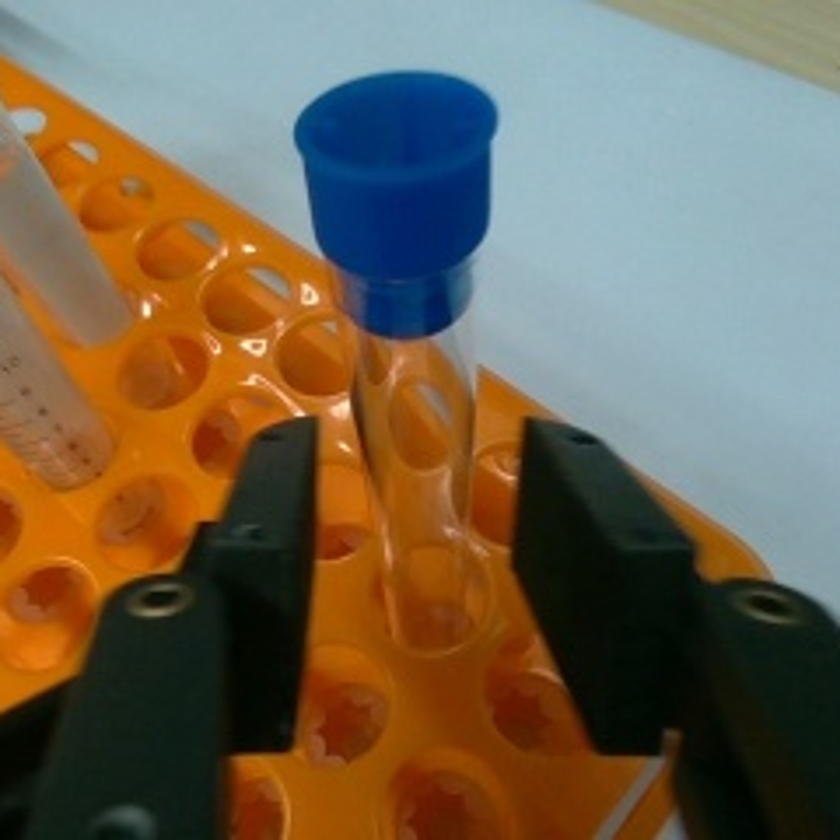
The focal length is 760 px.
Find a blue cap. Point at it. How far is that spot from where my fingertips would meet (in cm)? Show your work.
Where the fingertips would meet: at (402, 464), depth ≈ 11.2 cm
Blue cap: at (397, 173), depth ≈ 5.7 cm
Ahead = object depth − fingertip depth = 5.7 − 11.2 = -5.5 cm
Right of the fingertips ≈ -0.5 cm
Down from the fingertips ≈ -2.5 cm
Total distance = √(ahead² + right² + down²) = √((-5.5)² + (-0.5)² + (-2.5)²) = 6.1 cm
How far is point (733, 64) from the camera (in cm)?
24.6
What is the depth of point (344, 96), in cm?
5.8
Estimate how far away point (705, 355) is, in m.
0.191
